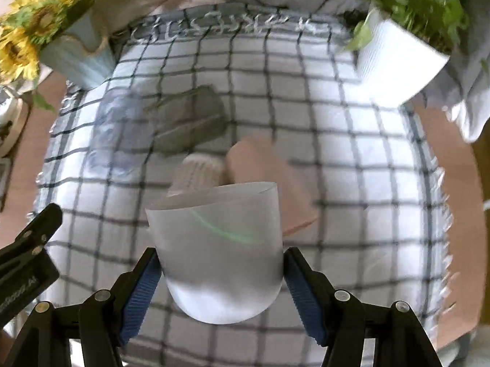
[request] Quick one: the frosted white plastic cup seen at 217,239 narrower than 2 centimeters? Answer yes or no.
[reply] no
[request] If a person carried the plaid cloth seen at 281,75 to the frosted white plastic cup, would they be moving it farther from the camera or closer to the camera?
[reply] closer
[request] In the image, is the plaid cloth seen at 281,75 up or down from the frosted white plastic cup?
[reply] up
